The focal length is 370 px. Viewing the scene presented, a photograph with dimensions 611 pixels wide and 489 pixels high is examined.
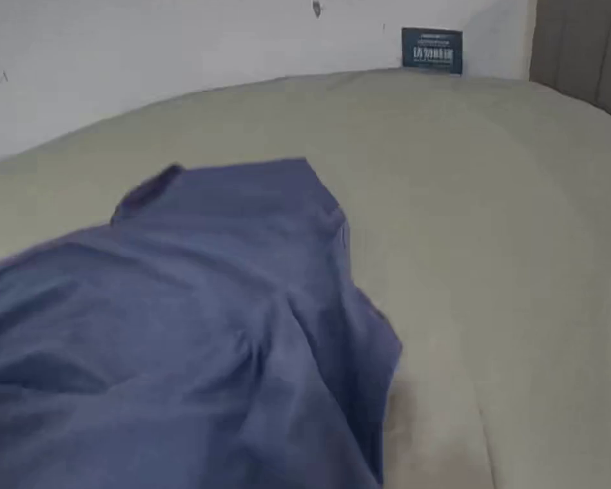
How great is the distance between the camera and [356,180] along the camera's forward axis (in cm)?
38.3

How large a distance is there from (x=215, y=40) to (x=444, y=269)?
93.6cm

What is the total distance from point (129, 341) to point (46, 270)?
17.1 centimetres

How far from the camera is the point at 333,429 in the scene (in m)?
0.180

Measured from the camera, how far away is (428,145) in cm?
44.2

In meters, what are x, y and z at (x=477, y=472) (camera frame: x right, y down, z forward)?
(0.092, 0.113, 0.150)

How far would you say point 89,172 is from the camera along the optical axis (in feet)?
1.783

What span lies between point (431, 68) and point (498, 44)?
0.744ft

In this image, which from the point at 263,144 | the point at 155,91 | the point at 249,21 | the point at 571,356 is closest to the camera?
the point at 571,356

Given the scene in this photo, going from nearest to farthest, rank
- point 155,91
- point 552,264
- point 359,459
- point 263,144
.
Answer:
1. point 359,459
2. point 552,264
3. point 263,144
4. point 155,91

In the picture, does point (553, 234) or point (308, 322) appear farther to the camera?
point (553, 234)

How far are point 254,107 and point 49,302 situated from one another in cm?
51.0

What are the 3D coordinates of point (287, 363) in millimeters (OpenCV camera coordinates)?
(-11, 72, 215)

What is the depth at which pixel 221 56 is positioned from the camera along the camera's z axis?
3.075 ft

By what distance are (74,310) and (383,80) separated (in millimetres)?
754

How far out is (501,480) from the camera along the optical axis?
144 millimetres

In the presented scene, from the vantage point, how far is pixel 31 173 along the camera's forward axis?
2.212 ft

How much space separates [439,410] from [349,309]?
93 millimetres

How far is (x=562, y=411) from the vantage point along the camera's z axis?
0.548 feet

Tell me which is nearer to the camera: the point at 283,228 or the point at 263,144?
the point at 283,228

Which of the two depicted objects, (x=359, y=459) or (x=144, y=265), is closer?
(x=359, y=459)

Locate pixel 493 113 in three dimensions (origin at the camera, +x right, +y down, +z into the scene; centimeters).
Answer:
(30.7, -23.7, 55.3)

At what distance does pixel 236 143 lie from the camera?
1.676 feet
